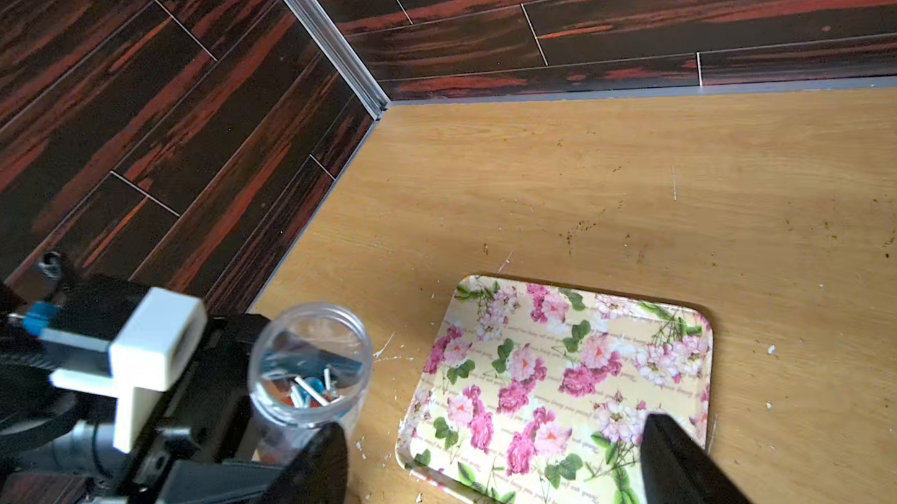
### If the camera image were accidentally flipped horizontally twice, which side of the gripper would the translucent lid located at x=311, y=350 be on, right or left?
left

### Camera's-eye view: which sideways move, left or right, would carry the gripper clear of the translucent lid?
right

